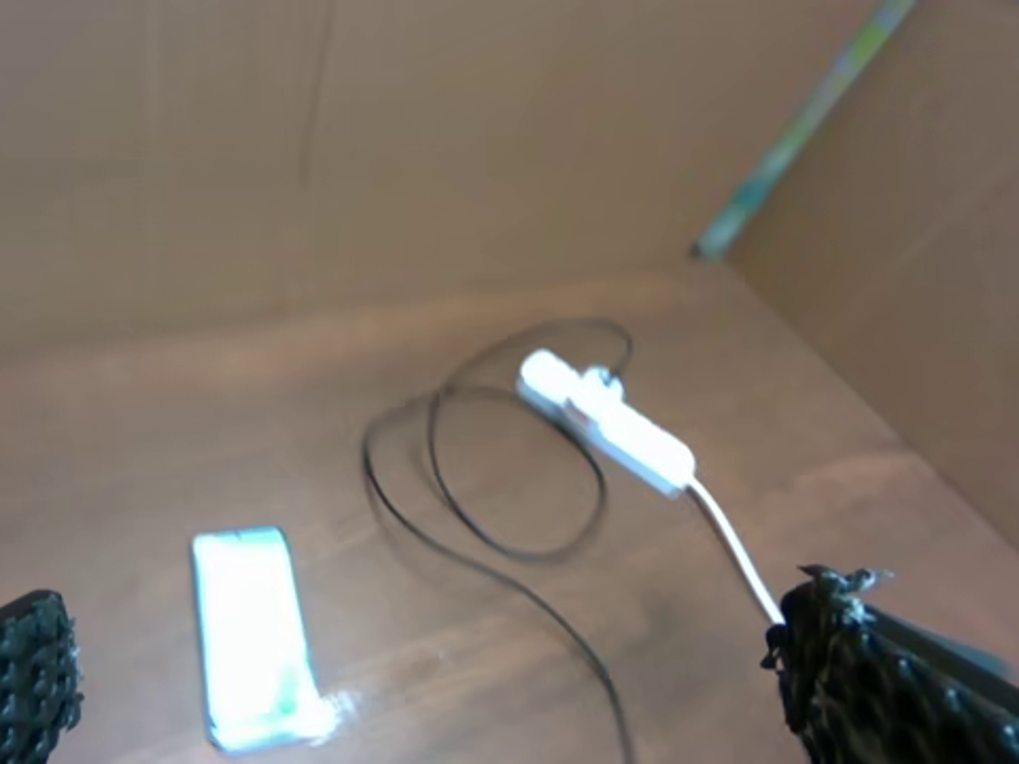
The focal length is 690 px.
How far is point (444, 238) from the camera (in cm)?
78.1
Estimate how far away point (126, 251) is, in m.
0.607
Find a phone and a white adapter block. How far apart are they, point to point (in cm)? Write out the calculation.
Phone: at (266, 707), depth ≈ 49.0 cm
White adapter block: at (578, 400), depth ≈ 71.8 cm
Offset in the image plane ≈ 35.1 cm
Depth offset = 71.8 - 49.0 = 22.8 cm
Total distance = √(offset in the image plane² + depth offset²) = √(35.1² + 22.8²) = 41.9 cm
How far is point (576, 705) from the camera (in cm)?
55.8
